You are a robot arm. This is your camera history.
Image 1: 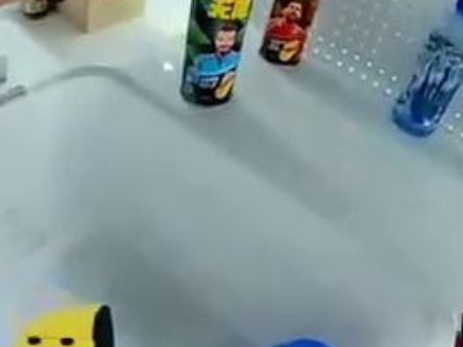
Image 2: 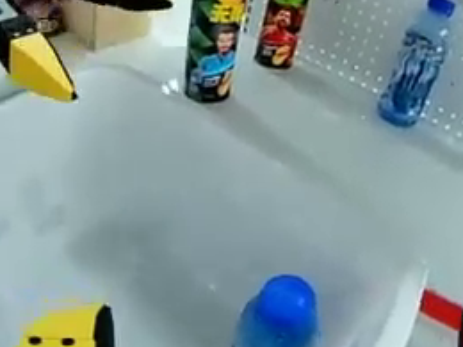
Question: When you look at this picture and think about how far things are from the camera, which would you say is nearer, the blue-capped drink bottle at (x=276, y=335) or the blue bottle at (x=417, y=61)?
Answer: the blue-capped drink bottle

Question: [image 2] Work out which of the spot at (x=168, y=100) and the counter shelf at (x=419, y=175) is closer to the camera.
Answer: the spot at (x=168, y=100)

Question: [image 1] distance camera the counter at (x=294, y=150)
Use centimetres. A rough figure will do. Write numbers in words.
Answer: forty-three centimetres

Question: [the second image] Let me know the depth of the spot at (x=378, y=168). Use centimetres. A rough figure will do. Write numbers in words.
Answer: forty-five centimetres

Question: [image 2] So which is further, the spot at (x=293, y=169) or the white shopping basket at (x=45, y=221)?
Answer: the white shopping basket at (x=45, y=221)

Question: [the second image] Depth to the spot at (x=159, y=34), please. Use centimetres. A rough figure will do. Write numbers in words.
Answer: one hundred seven centimetres

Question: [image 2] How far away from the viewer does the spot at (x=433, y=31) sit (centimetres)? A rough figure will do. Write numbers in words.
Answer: forty-four centimetres

